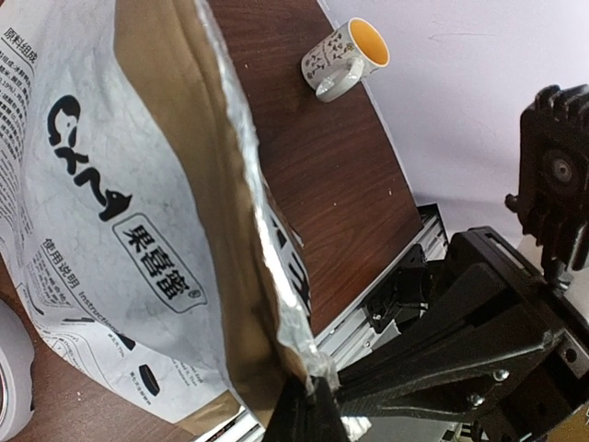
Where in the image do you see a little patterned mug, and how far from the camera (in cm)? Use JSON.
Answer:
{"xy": [345, 56], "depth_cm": 38.5}

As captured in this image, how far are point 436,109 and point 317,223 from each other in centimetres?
34.1

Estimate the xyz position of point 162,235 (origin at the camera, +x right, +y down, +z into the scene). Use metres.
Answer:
(-0.039, 0.001, 0.081)

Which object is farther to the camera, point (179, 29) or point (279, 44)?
point (279, 44)

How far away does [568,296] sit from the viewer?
0.331 ft

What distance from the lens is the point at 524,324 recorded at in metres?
0.091

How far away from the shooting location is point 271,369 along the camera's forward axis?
8.8cm

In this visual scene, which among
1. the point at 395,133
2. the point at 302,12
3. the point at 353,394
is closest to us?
the point at 353,394

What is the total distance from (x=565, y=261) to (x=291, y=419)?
98 mm

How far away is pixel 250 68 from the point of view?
40.5 cm

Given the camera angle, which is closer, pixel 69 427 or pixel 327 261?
pixel 69 427

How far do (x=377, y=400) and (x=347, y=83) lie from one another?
15.86 inches

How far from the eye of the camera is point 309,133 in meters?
0.456

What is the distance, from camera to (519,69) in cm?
39.3

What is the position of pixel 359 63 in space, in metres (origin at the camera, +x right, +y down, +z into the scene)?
(0.078, -0.228, 0.380)

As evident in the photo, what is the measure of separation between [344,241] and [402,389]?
1.245ft

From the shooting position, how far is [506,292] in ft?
0.348

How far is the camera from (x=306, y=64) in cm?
44.3
